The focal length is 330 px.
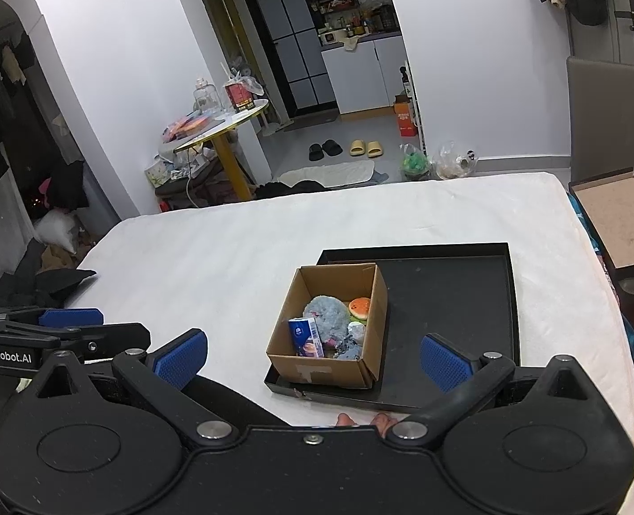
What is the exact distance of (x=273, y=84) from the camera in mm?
3103

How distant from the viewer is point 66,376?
0.226 feet

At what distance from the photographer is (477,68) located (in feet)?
4.231

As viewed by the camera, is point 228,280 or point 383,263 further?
point 228,280

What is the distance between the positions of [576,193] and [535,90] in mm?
1024

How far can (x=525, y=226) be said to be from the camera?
62.5 centimetres

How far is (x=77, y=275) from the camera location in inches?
40.24

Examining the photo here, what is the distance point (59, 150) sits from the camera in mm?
2058

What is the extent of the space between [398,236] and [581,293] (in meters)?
0.428

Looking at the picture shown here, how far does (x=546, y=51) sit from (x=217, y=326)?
1.786m

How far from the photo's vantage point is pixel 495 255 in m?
0.587

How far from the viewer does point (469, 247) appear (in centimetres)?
59.9

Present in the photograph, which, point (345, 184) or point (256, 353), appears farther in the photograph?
point (345, 184)

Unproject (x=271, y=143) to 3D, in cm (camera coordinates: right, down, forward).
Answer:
(-41.7, -104.9, 293.9)

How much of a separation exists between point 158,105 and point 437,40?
1571 millimetres

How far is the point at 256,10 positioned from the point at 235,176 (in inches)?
92.75

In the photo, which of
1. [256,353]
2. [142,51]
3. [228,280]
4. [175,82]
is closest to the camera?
[256,353]

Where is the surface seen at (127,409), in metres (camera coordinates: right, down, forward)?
(-0.040, 0.032, 0.056)

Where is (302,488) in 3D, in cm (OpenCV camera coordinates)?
(-0.2, 3.6, 4.3)

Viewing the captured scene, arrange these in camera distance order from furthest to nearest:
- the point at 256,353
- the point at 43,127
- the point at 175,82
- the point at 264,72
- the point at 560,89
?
1. the point at 264,72
2. the point at 43,127
3. the point at 175,82
4. the point at 560,89
5. the point at 256,353

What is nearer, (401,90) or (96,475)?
(96,475)

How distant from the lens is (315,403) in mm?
490

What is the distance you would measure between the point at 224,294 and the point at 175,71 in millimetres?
1598
